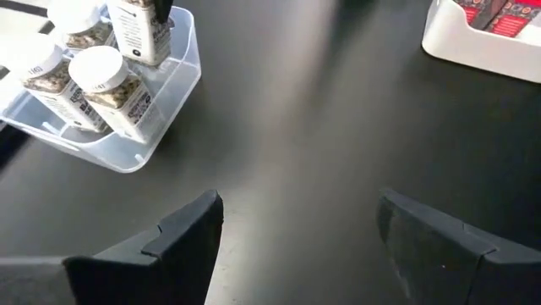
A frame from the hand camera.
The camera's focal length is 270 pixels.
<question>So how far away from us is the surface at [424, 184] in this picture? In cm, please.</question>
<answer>Maybe 30.8 cm.</answer>
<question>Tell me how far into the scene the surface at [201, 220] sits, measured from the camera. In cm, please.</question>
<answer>Maybe 8.0 cm.</answer>
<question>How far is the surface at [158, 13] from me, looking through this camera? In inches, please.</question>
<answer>Somewhere near 10.2 in.</answer>
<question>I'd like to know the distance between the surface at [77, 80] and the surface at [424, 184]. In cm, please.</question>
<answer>About 36.2 cm apart.</answer>
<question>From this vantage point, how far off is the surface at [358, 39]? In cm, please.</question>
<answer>It's 42.2 cm away.</answer>
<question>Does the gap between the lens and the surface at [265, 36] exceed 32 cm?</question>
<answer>Yes.</answer>
